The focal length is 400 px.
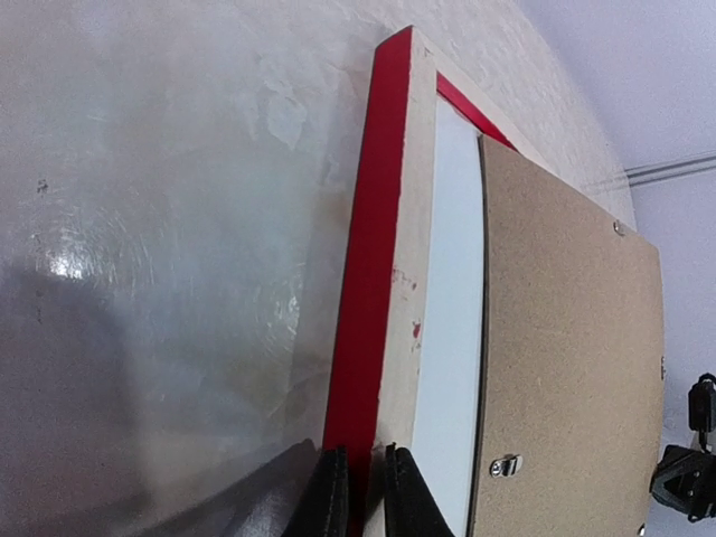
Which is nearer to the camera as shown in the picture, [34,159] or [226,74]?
[34,159]

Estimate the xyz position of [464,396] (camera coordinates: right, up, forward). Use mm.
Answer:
(39, -47, 138)

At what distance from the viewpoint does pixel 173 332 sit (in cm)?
8.0

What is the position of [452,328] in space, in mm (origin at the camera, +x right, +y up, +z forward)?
(34, -21, 139)

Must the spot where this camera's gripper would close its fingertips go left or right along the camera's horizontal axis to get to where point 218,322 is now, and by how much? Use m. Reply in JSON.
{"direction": "left", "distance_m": 0.034}

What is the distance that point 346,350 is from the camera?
107mm

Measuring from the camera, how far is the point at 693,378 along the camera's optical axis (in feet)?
1.809

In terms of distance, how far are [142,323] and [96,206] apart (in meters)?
0.027

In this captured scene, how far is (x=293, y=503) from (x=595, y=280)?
0.693 ft

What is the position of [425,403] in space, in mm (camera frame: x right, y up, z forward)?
(22, -44, 124)

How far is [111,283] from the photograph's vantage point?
7.2 centimetres

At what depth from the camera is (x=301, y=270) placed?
0.106 metres

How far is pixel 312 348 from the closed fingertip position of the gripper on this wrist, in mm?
34

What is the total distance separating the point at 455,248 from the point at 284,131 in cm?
7.7

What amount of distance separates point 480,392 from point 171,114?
5.56 inches

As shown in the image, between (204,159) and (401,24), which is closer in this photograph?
(204,159)

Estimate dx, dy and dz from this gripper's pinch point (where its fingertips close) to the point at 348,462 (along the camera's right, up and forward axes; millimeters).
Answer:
(-4, 0, 1)

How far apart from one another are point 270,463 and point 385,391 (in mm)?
35

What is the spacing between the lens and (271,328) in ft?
0.319

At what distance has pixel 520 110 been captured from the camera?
0.815 ft

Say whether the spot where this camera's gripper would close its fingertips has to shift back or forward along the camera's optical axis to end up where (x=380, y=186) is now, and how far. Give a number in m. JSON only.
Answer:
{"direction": "forward", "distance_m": 0.024}

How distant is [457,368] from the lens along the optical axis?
13.7cm

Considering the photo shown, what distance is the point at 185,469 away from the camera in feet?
0.249

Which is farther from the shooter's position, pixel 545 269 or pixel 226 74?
pixel 545 269

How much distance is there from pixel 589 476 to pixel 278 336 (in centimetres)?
21.7

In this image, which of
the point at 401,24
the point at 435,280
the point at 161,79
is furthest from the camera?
the point at 401,24

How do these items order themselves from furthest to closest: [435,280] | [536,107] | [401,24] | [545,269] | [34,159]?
[536,107]
[545,269]
[401,24]
[435,280]
[34,159]
